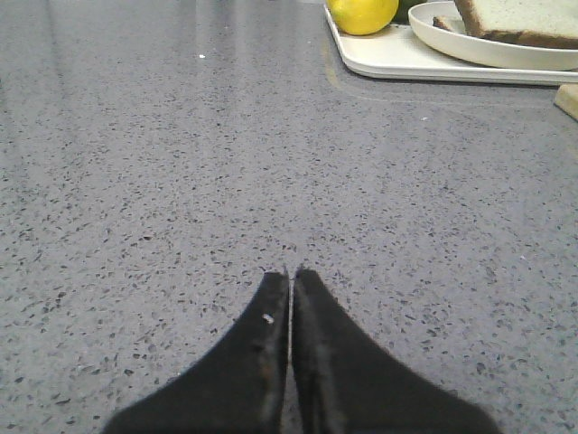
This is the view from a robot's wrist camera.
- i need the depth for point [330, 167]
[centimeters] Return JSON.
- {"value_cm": 26.2}
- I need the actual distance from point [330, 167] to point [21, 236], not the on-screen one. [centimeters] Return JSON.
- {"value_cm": 16.1}
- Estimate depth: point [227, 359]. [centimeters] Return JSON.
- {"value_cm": 7.7}
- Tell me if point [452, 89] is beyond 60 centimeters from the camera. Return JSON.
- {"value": false}
